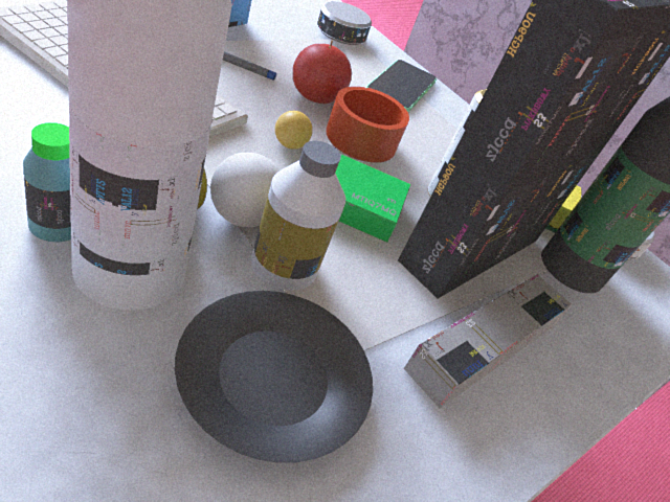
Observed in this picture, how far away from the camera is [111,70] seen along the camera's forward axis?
0.312m

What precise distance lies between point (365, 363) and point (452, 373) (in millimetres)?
68

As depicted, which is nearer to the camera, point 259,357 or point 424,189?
point 259,357

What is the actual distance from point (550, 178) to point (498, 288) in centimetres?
12.6

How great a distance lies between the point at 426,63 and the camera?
1265mm

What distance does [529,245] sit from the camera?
0.664m

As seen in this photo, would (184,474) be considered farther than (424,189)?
No

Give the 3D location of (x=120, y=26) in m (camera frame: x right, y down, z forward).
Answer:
(-0.109, -0.115, 0.295)

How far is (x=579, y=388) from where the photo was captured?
52.7cm

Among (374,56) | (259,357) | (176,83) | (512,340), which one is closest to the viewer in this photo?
(176,83)

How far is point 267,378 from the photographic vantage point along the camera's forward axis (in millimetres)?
433

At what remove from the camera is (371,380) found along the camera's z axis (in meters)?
0.444

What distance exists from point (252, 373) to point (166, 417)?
6.9cm

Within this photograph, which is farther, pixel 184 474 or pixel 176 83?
pixel 184 474

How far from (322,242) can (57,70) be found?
0.372 m

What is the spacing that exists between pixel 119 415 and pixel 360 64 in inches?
26.05

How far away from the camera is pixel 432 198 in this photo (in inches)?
20.52

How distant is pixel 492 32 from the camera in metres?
1.123

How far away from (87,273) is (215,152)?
0.235 metres

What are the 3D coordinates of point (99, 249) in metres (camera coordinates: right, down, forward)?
(-0.164, -0.001, 0.404)

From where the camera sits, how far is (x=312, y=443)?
395 mm

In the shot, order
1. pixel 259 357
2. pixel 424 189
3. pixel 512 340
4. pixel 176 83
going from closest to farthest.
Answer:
pixel 176 83
pixel 259 357
pixel 512 340
pixel 424 189

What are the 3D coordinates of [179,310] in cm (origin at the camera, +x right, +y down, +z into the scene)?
(-12.4, 4.7, 46.0)
